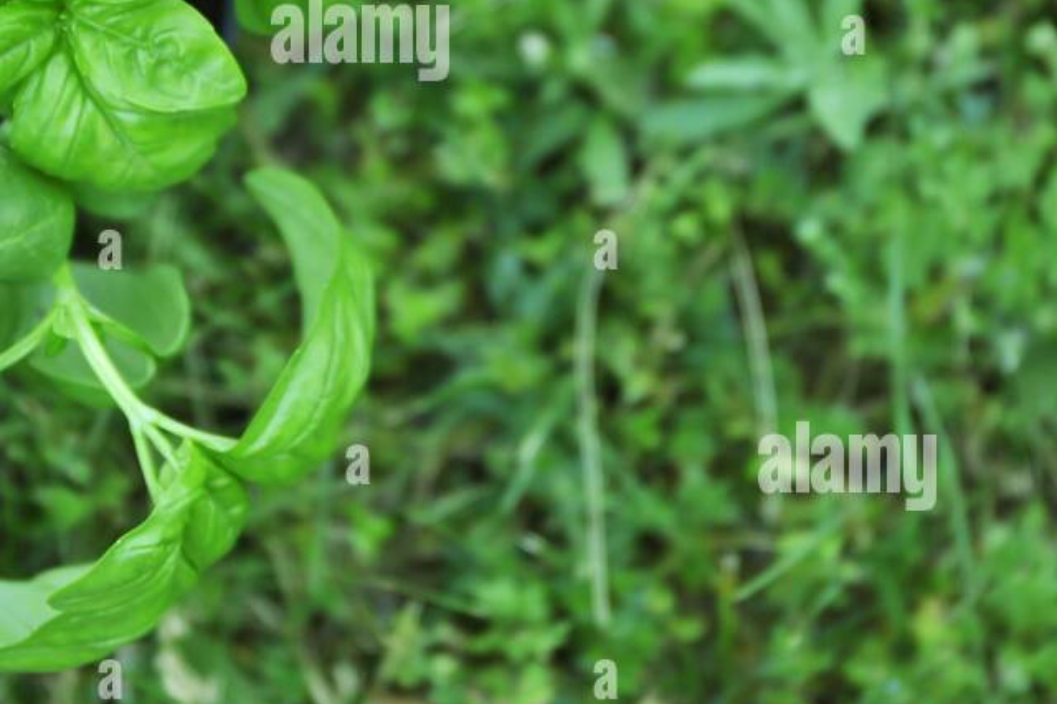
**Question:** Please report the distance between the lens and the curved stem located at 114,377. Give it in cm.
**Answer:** I'd say 45.2 cm.

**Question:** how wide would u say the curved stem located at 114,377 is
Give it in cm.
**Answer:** 0.4 cm

